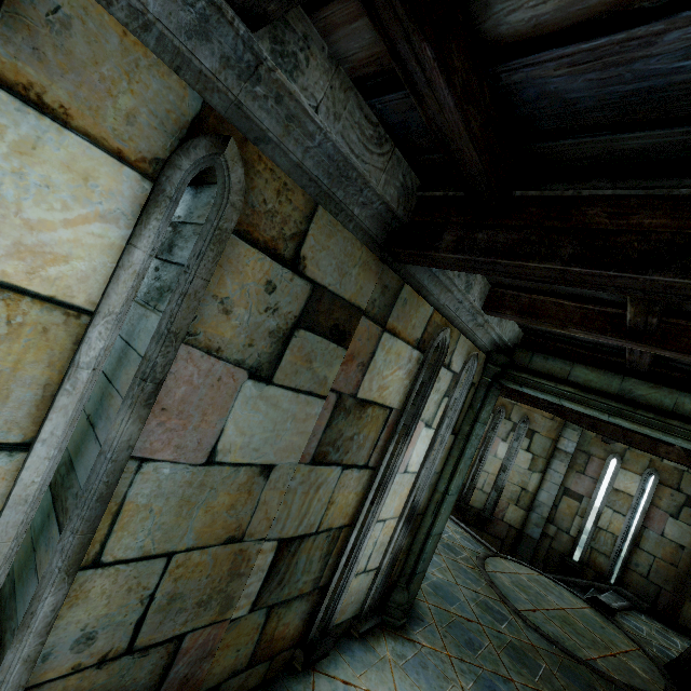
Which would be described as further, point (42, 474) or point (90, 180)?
point (42, 474)

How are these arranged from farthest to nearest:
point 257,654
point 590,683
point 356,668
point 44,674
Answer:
point 590,683 > point 356,668 > point 257,654 > point 44,674

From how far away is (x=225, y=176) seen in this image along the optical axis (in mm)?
1710

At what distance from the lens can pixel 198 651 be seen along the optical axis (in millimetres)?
2490

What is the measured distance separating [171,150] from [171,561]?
2295 mm

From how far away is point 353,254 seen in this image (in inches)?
98.1

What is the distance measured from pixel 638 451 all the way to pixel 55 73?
14.2m

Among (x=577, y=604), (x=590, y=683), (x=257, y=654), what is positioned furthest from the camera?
(x=577, y=604)

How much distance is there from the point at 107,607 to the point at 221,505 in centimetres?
74

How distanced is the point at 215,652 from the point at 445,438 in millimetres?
3144

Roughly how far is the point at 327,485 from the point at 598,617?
8859mm

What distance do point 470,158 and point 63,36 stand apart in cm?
170

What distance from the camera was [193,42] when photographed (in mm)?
1452

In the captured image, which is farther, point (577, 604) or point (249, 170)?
point (577, 604)

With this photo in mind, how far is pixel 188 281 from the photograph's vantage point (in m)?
1.72

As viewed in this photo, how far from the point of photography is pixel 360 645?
4.05m

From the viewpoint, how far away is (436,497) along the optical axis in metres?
4.77

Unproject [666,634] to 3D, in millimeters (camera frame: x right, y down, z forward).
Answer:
(7801, 7014, 8391)

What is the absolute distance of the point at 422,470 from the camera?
4.23 m

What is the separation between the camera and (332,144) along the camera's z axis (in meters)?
1.95

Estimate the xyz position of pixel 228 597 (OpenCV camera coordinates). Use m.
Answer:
(-0.87, 1.86, 2.55)

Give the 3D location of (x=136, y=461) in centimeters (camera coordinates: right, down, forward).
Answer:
(-109, 61, 181)

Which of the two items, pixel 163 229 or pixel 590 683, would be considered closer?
pixel 163 229
